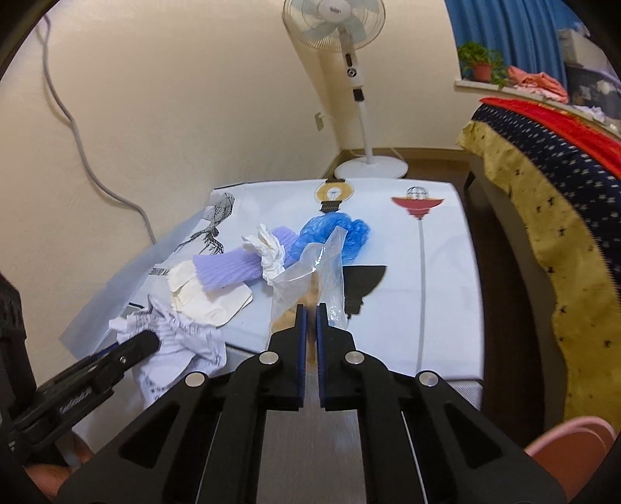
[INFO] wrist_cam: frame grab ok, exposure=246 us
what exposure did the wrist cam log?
246 us
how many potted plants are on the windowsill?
just one
Does the spot at <357, 237> fall at a range of less than 30 inches from the camera?
Yes
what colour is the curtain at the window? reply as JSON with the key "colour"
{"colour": "blue"}
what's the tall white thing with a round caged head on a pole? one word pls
fan
Could you estimate how far the white printed tablecloth at <439, 279> is from the camera in inches?
8.3 inches
